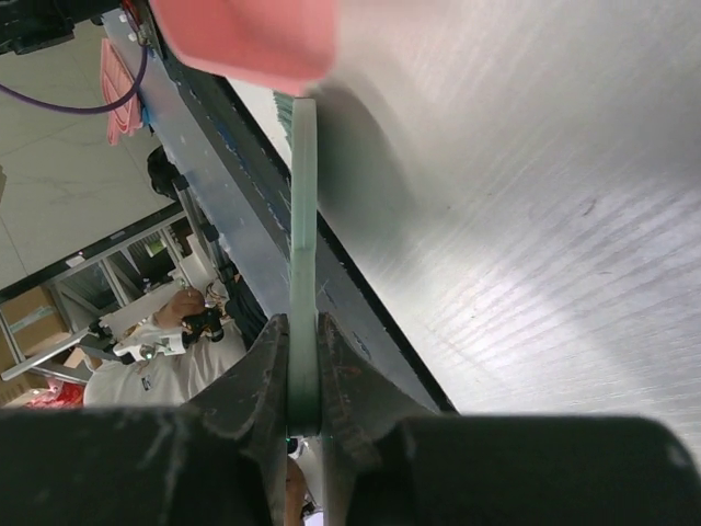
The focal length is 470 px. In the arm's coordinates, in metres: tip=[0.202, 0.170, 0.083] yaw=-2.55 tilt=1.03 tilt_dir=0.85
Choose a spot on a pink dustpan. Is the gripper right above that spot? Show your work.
Pink dustpan: at (231, 30)
Going straight down, the gripper lands at: (467, 227)
Gap right in the picture ~ -0.126 m
Gap up in the picture ~ 0.008 m
Picture right, in the arm's axes = (cos(yaw), sin(yaw)) = (cos(-2.55), sin(-2.55)) = (-0.830, -0.558)
Picture up, in the arm's axes = (-sin(yaw), cos(yaw)) = (0.558, -0.830)
Move = gap right * picture right + gap up * picture up = -0.126 * (-0.830, -0.558) + 0.008 * (0.558, -0.830) = (0.109, 0.064) m
Goal = tip + move = (0.202, 0.170) + (0.109, 0.064) = (0.311, 0.234) m
Length of the move = sqrt(0.109**2 + 0.064**2) = 0.126 m
Lined up (within 0.02 m)? 0.126 >= 0.02, so no
